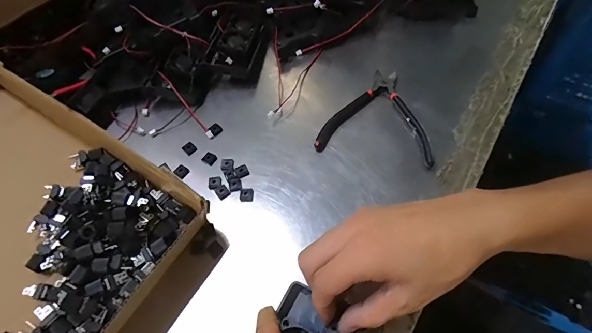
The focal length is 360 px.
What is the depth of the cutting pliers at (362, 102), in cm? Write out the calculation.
Edges: (314, 142), (429, 142)
Actual span across the view: about 13.4 cm
Span in pixels = 429 - 314 = 115 px
Depth = focal length * actual span / span in pixels = 360 * 13.4 / 115 = 41.9 cm
